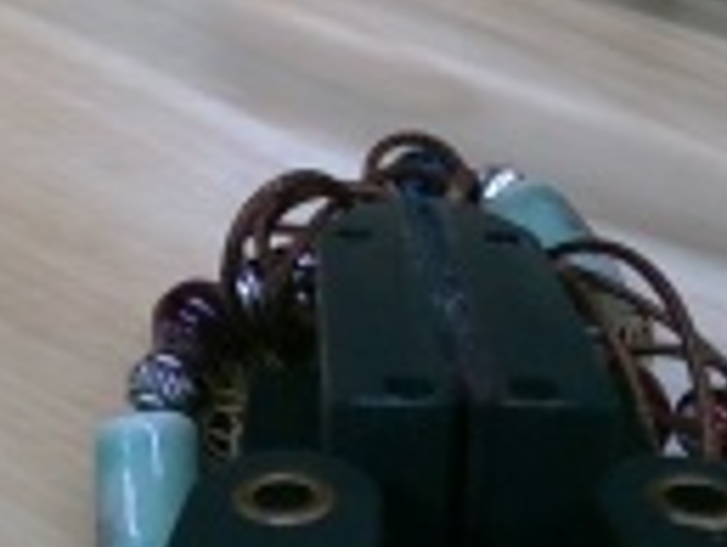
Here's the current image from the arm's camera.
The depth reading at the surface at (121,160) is 13.2 centimeters.
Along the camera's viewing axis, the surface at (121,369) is 12.0 centimeters out.
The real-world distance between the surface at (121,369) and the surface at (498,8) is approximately 5.8 centimeters.
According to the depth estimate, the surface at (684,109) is 12.9 centimeters from the camera.
